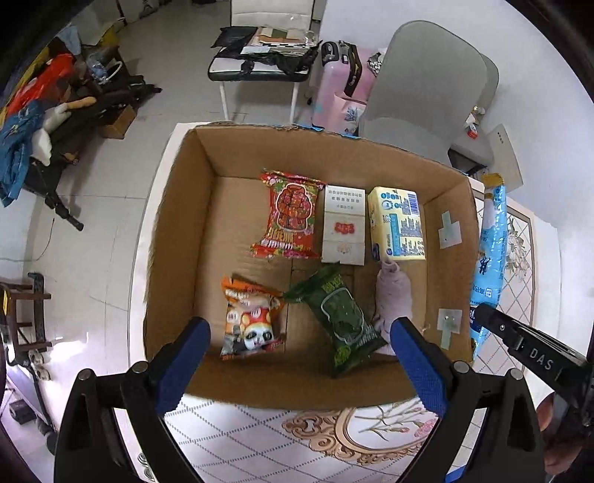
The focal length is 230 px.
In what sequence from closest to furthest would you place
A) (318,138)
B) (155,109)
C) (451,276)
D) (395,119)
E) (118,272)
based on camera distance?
1. (318,138)
2. (451,276)
3. (395,119)
4. (118,272)
5. (155,109)

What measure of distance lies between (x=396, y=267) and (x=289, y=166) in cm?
17.6

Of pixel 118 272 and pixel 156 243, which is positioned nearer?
pixel 156 243

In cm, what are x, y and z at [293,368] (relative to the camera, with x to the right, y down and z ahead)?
(-0.8, 13.7, 24.5)

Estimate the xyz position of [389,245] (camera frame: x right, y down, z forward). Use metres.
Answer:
(0.106, -0.009, 0.254)

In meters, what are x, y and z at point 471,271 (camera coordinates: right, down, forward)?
(0.207, 0.023, 0.217)

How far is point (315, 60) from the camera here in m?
0.770

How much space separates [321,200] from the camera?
30.0 cm

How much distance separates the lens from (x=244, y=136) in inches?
8.26

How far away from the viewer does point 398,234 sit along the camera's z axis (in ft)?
0.839

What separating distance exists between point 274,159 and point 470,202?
0.816 feet

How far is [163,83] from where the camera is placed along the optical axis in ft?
3.717

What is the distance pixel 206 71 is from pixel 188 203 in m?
1.711

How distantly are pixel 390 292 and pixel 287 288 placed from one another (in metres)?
0.126

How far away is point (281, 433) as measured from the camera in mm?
255

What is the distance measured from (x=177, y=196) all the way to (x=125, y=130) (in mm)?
1545

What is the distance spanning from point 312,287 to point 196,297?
0.147 m

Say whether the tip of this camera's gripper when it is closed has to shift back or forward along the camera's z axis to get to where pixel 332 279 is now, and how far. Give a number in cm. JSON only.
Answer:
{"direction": "forward", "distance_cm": 12.0}

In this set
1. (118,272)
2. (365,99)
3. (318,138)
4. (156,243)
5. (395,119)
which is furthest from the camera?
(118,272)

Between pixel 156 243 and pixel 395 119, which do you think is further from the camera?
pixel 395 119

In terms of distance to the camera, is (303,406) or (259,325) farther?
(259,325)

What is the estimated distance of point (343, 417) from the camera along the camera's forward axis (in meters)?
0.268

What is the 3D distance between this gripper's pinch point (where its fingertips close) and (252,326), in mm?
114

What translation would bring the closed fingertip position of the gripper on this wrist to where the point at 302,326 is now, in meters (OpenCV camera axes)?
(0.003, 0.057, 0.145)

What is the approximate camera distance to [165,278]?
0.626 feet

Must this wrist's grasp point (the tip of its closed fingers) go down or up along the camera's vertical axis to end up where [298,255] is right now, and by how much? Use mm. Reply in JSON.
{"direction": "up", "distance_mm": 32}

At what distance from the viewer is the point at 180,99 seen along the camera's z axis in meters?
1.118
